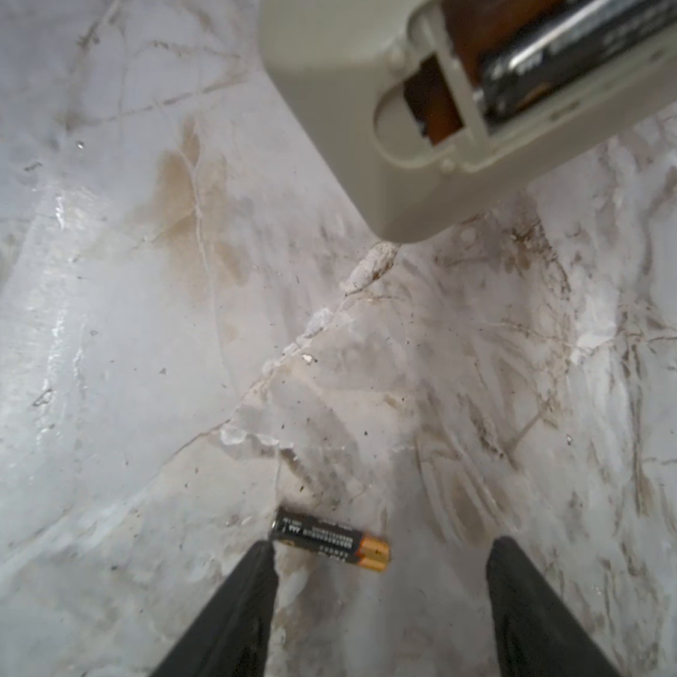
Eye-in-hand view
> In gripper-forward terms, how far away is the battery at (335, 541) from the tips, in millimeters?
32
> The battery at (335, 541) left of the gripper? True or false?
True.
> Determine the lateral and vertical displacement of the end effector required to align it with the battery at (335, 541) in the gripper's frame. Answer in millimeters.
left: 15 / down: 37
